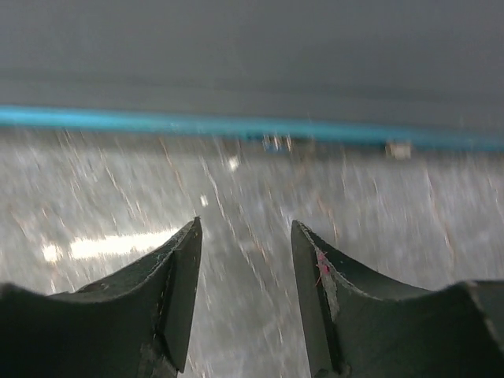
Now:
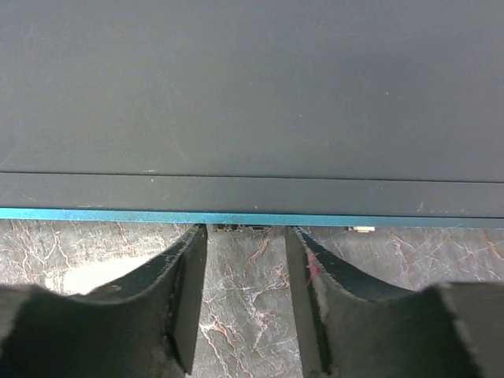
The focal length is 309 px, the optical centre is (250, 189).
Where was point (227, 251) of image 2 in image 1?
[267, 174]
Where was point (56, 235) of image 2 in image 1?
[102, 153]
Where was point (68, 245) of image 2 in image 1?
[114, 165]
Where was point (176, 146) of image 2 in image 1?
[236, 57]
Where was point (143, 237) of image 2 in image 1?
[187, 159]
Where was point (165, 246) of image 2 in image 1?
[208, 168]
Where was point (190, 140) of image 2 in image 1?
[249, 51]
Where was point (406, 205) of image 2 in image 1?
[446, 123]
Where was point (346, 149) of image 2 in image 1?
[394, 67]
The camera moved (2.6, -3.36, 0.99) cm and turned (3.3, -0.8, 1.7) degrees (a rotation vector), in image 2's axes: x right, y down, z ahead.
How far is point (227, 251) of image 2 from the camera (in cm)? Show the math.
In image 1: (267, 174)
Lens distortion: small
Corrected for the turn = (267, 174) rotated by (-3.3, 0.8, -1.7) degrees = (271, 191)
Parallax in y = 191 - 251 = -60 px
Pixels from centre = 191 - 189 = 2 px
Depth = (focal length · move down - pixels from centre · move ahead) / parallax = (309 · (-3.36) - 2 · 0.99) / (-60) = (-1038.24 - 1.98) / (-60) = -1040.22 / (-60) = 17.3 cm
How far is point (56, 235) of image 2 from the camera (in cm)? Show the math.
In image 1: (102, 153)
Lens distortion: small
Corrected for the turn = (102, 153) rotated by (-3.3, 0.8, -1.7) degrees = (107, 175)
Parallax in y = 175 - 235 = -60 px
Pixels from centre = 175 - 189 = -14 px
Depth = (focal length · move down - pixels from centre · move ahead) / parallax = (309 · (-3.36) - (-14) · 0.99) / (-60) = (-1038.24 - (-13.86)) / (-60) = -1024.38 / (-60) = 17.1 cm
